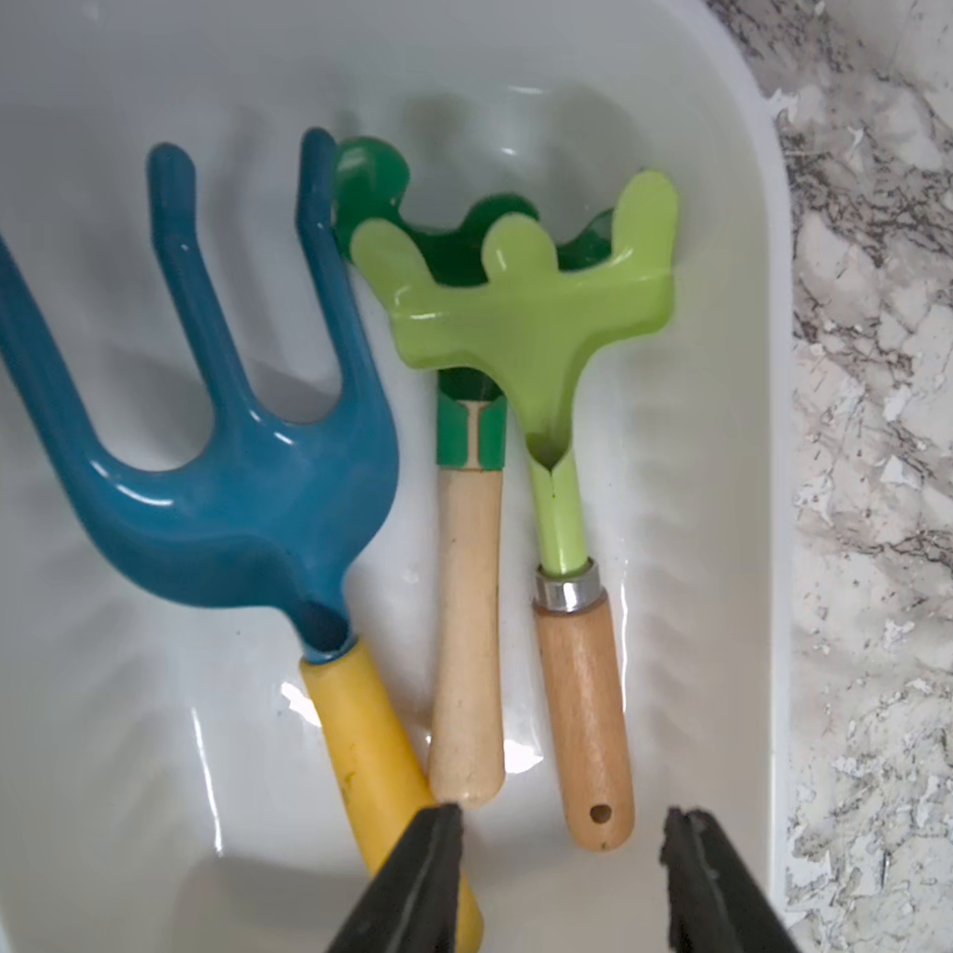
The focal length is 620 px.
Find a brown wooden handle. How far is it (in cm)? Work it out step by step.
Pixel: (583, 692)
Edges: (548, 715), (622, 705)
Apparent size = √((622 − 548)² + (715 − 705)²) = 75 px
Physical size ≈ 2.2 cm
Distance = focal length × physical size ÷ apparent size = 620 × 2.2 ÷ 75 = 18.2 cm
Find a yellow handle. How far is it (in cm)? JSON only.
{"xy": [377, 748], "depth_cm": 16.2}
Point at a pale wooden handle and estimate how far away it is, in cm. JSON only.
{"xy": [468, 634], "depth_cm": 17.1}
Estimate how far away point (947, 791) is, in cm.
27.1
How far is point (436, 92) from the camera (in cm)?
16.1
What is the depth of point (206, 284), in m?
0.14
